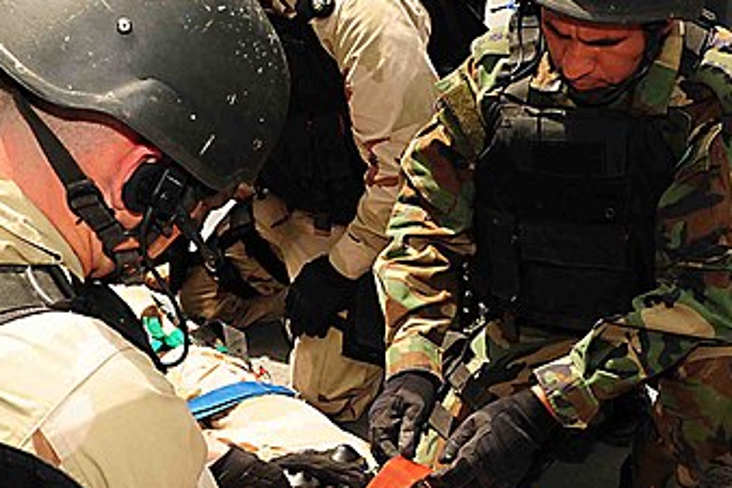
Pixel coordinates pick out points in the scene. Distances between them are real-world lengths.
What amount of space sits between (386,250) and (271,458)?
797 mm

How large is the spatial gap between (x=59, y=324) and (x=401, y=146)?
2.02 metres

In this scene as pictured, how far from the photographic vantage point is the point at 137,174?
1793 millimetres

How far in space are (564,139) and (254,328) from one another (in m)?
1.50

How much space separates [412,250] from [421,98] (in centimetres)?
47

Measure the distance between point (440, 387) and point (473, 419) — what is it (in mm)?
210

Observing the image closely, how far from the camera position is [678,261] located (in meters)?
2.95

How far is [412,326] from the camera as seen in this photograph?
316cm

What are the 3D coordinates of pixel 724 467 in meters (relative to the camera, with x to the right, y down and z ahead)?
(0.99, 0.61, 3.34)

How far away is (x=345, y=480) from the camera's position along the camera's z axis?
260cm

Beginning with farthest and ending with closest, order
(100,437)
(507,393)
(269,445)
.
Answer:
(507,393)
(269,445)
(100,437)

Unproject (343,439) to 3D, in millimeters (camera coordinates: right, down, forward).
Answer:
(-52, 446, 2799)

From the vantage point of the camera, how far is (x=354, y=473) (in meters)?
2.61

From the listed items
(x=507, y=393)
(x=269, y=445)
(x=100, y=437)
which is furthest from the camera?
(x=507, y=393)

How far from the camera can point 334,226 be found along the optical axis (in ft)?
12.6

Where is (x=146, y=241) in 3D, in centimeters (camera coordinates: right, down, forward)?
(-32, 0, 181)

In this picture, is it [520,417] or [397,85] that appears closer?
[520,417]

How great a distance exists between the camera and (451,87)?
3170 mm

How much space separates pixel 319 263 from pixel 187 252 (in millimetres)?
494

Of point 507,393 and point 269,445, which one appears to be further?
point 507,393

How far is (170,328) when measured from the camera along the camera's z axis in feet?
10.5

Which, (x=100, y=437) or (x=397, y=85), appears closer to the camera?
(x=100, y=437)

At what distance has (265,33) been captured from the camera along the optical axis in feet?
6.42
